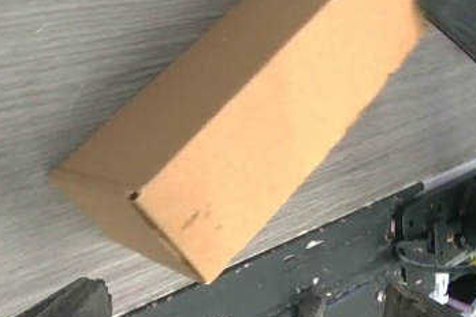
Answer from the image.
1. From the fingertips, how far forward (along the gripper axis) is the box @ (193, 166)? Use inches. A rough figure will do. Digits only.
3
2. Lateral offset direction of the box relative to the TCP: left or right?
left
